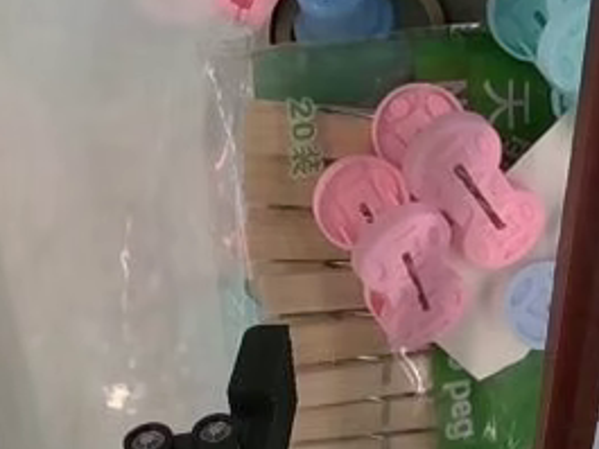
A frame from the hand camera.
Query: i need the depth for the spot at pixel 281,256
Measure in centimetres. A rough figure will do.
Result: 25 centimetres
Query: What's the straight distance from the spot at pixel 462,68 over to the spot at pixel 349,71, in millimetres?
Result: 29 millimetres
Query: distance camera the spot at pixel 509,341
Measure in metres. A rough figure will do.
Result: 0.26 metres
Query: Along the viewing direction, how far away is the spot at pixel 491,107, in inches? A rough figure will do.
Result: 9 inches
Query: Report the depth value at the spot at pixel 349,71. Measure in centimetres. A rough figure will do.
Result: 23 centimetres
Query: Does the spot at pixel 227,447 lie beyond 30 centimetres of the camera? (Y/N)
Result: N
